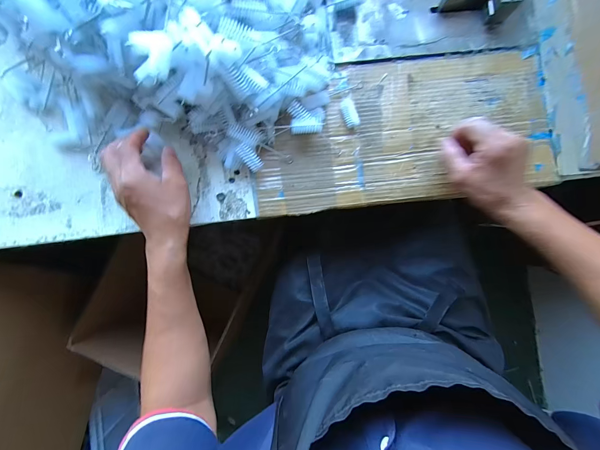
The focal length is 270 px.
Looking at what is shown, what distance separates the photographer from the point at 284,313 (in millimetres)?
478

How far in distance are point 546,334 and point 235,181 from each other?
1279 mm

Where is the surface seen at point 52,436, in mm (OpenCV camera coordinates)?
(-536, 458, 588)

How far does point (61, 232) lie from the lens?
0.39 m

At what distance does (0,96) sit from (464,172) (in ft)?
2.16

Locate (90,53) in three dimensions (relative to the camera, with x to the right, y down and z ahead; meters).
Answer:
(-0.255, -0.209, 0.331)

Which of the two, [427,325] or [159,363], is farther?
[427,325]

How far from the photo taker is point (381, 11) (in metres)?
0.41

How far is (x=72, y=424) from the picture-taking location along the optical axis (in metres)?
0.65

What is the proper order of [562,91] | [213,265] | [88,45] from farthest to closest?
[213,265] → [562,91] → [88,45]

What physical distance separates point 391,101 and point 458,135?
0.11m

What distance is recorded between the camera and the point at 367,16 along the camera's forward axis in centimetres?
41.3

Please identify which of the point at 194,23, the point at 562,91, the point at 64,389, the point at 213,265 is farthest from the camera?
the point at 213,265

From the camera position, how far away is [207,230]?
0.99 meters

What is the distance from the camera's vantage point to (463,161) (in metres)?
0.34

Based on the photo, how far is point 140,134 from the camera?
35.1cm

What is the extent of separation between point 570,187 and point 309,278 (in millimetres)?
737

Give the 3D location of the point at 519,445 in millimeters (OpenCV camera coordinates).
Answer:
(150, 151, 186)

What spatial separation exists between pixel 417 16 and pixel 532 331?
1220 millimetres

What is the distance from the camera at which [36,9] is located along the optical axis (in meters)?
0.27

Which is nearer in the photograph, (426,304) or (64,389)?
(426,304)

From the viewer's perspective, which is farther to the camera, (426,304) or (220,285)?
(220,285)

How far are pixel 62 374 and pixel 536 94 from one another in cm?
105.4
